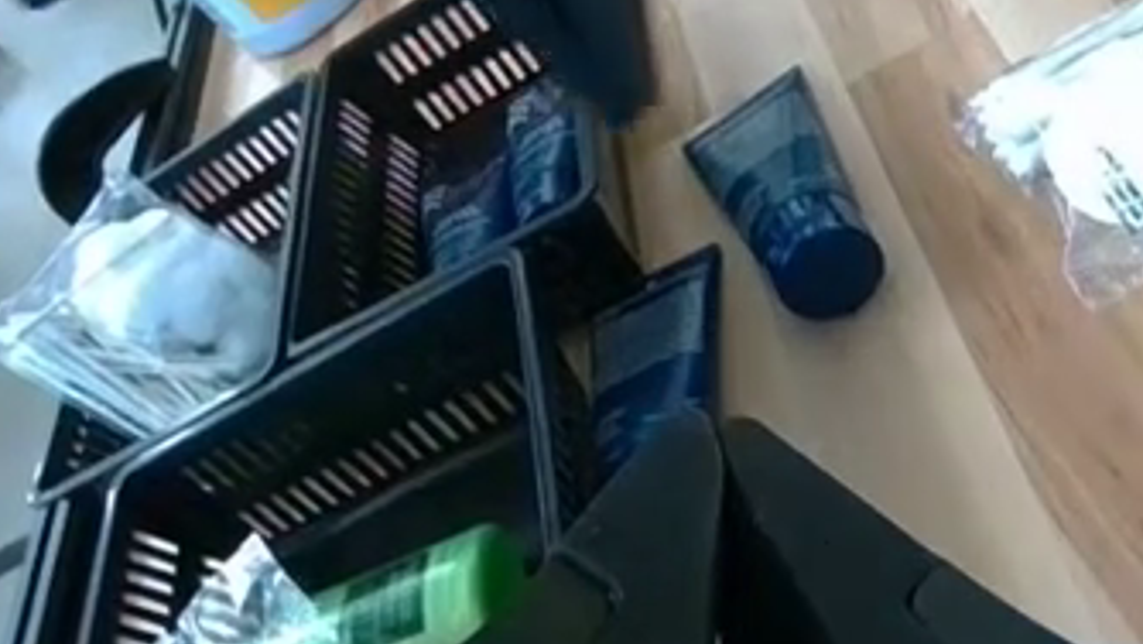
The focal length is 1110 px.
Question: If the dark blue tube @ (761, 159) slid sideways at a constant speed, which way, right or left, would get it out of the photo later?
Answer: left

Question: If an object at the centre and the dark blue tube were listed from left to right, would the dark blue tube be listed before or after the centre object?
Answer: after

